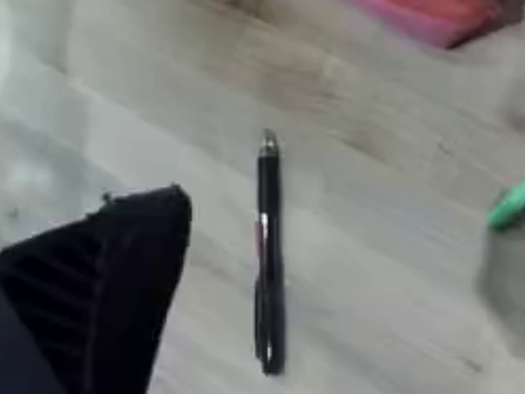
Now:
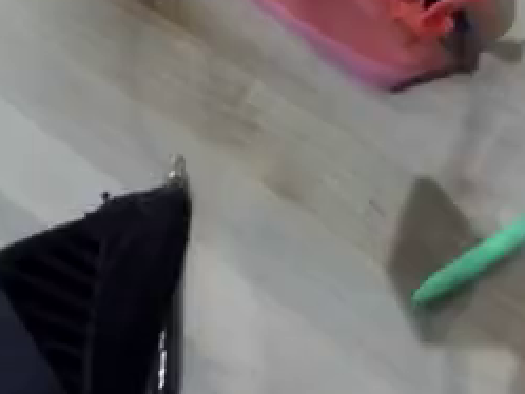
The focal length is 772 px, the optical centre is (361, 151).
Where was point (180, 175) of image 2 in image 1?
[272, 146]
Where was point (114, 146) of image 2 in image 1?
[212, 129]
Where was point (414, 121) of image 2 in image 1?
[471, 72]
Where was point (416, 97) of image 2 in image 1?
[471, 51]
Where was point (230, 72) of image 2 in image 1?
[308, 52]
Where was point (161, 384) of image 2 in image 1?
[266, 331]
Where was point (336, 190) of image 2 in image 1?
[408, 141]
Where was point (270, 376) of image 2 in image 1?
[363, 312]
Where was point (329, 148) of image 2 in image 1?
[399, 105]
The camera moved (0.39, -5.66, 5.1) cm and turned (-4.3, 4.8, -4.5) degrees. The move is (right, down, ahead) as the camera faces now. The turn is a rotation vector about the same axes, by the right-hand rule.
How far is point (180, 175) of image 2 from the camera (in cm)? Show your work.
Match in image 1: (272, 146)
Lens distortion: small
Corrected for the turn = (272, 146) rotated by (4.3, -4.8, 4.5) degrees = (208, 78)
Parallax in y = 78 - 175 = -97 px
Pixels from centre = 78 - 151 = -73 px
Depth = (focal length · move down - pixels from centre · move ahead) / parallax = (772 · (-5.66) - (-73) · 5.1) / (-97) = (-4369.52 - (-372.3)) / (-97) = -3997.22 / (-97) = 41.2 cm
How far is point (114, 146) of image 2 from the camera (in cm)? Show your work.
Match in image 1: (212, 129)
Lens distortion: small
Corrected for the turn = (212, 129) rotated by (4.3, -4.8, 4.5) degrees = (147, 55)
Parallax in y = 55 - 146 = -91 px
Pixels from centre = 55 - 151 = -96 px
Depth = (focal length · move down - pixels from centre · move ahead) / parallax = (772 · (-5.66) - (-96) · 5.1) / (-91) = (-4369.52 - (-489.6)) / (-91) = -3879.92 / (-91) = 42.6 cm
